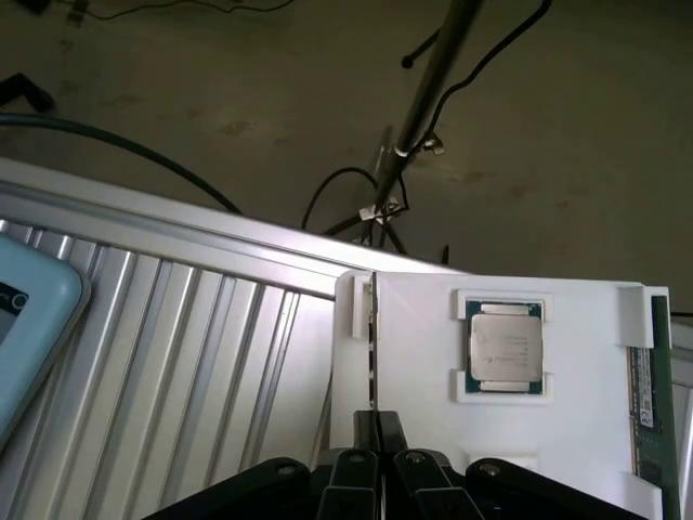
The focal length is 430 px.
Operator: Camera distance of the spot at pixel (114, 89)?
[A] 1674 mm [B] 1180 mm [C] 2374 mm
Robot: B
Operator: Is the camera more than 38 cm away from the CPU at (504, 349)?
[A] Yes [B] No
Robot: B
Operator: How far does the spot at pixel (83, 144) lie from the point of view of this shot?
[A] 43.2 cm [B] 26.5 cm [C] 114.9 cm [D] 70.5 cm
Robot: C
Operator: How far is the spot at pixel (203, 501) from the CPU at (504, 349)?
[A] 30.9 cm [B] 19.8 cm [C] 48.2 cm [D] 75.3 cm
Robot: B
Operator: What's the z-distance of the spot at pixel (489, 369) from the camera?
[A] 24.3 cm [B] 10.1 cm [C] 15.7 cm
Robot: A
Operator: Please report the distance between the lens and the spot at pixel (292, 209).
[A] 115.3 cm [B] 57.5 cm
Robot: A
